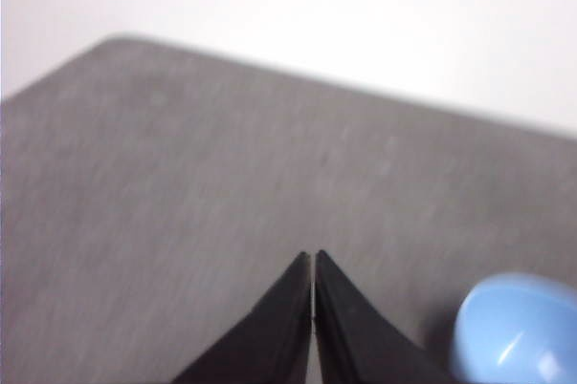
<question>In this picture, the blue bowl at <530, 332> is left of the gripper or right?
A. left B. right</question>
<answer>B. right</answer>
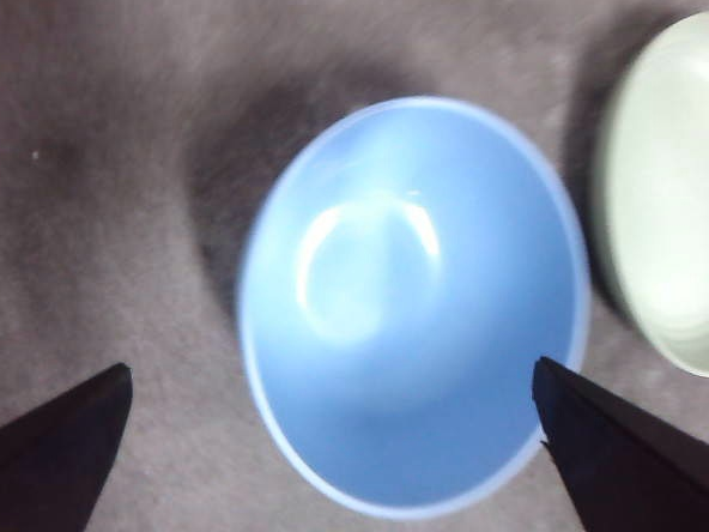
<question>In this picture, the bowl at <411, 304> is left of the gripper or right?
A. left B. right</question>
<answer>B. right</answer>
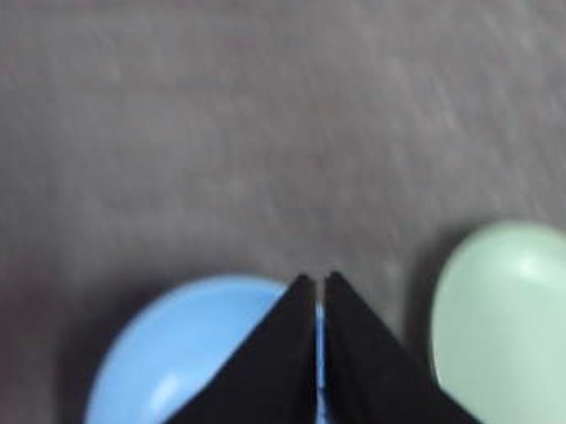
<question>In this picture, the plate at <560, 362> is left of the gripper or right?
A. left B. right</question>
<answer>B. right</answer>
